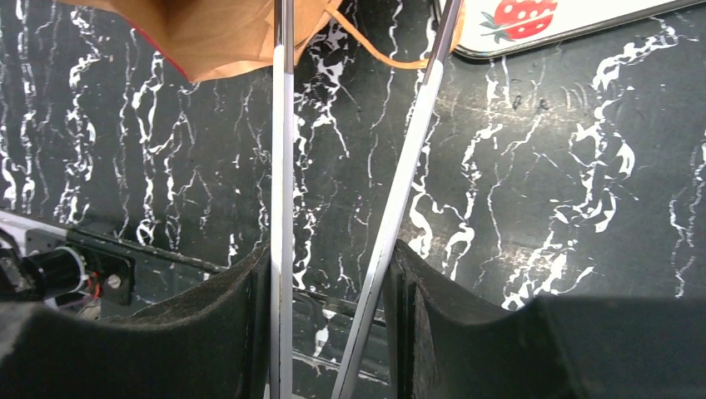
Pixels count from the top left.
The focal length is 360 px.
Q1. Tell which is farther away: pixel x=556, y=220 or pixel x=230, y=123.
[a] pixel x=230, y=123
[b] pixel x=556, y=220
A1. [a] pixel x=230, y=123

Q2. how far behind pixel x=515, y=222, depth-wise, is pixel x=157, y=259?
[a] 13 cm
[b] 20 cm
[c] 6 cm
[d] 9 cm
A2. [a] 13 cm

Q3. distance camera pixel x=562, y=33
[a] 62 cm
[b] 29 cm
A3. [b] 29 cm

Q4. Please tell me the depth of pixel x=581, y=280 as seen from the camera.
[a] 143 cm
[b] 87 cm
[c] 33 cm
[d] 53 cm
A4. [c] 33 cm

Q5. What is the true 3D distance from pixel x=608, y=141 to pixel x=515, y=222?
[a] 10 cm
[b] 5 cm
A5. [a] 10 cm

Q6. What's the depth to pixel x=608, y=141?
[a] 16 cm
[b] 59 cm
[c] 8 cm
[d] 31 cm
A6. [d] 31 cm

